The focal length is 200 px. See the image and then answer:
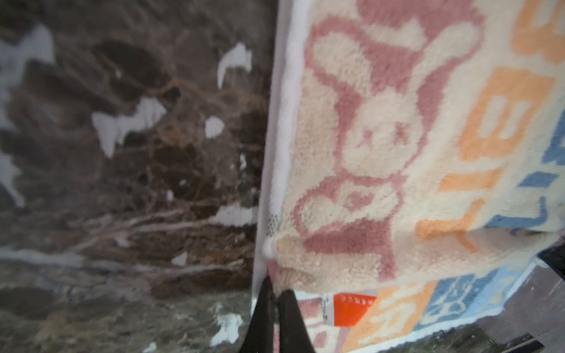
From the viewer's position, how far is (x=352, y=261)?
0.09 metres

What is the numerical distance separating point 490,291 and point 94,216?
0.888 ft

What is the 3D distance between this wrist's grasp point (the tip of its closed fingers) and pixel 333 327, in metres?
0.06

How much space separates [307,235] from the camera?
85 millimetres

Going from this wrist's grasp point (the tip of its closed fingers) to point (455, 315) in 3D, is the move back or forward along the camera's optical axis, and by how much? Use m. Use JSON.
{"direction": "forward", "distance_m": 0.079}

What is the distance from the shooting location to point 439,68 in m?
0.07

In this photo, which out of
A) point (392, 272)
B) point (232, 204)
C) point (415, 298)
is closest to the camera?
point (232, 204)

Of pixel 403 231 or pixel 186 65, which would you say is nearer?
pixel 186 65

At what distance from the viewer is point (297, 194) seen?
76 millimetres

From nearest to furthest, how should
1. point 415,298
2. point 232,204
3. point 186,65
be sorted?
1. point 186,65
2. point 232,204
3. point 415,298

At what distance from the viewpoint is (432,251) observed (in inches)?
3.99

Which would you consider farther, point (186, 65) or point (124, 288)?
point (124, 288)

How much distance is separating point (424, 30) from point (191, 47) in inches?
2.73

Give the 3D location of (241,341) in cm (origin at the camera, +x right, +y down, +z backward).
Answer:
(-1.9, 8.7, -11.2)

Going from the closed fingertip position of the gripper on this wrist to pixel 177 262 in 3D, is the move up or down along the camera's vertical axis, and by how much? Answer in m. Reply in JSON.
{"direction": "up", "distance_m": 0.019}

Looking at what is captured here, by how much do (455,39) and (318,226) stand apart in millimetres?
76

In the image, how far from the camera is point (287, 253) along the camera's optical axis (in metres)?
0.08

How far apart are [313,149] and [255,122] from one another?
0.87 inches

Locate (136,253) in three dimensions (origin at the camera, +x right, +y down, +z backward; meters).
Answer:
(-0.051, 0.026, -0.073)

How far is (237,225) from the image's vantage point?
80 millimetres

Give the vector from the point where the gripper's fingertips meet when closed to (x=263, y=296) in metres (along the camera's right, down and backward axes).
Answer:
(-0.004, -0.006, 0.014)

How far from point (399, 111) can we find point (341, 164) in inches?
1.02

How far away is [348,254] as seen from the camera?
0.294 ft

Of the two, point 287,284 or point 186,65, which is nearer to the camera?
point 186,65

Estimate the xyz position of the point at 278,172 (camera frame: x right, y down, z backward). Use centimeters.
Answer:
(0.1, -0.1, -7.1)

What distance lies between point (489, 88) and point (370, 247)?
7.4 centimetres

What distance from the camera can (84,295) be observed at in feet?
0.24
